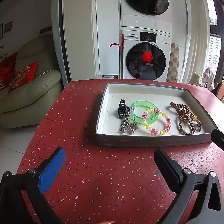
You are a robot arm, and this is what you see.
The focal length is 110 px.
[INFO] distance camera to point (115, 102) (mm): 304
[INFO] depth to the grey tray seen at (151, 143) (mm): 172
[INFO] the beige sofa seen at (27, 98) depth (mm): 666
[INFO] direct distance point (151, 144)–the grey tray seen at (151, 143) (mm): 5
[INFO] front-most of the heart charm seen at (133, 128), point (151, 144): point (151, 144)
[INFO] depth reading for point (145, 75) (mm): 1213
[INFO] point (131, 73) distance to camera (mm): 1217
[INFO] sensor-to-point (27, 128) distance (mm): 948
